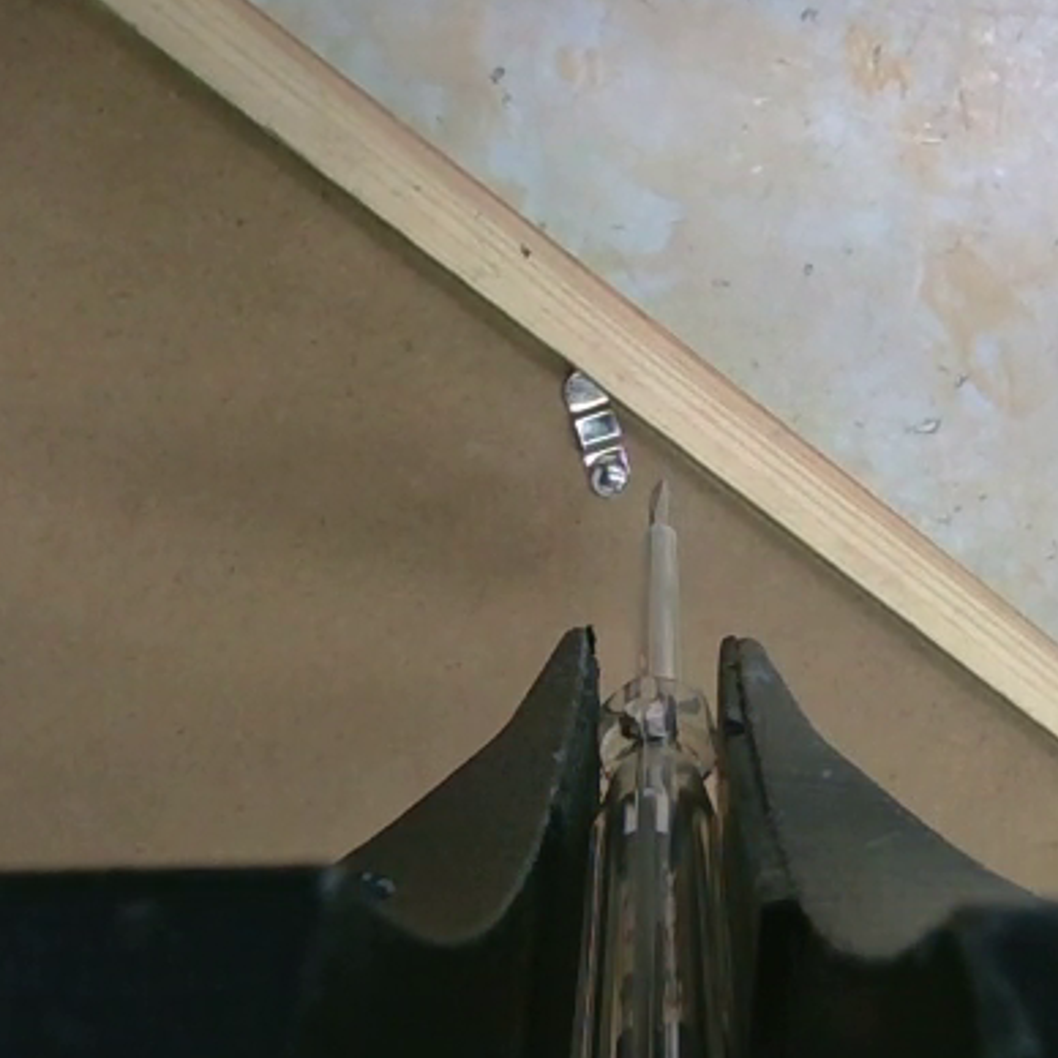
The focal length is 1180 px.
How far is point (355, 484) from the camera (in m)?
0.213
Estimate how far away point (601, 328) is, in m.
0.213
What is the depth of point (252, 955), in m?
0.033
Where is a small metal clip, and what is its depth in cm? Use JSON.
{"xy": [595, 426], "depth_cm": 22.0}
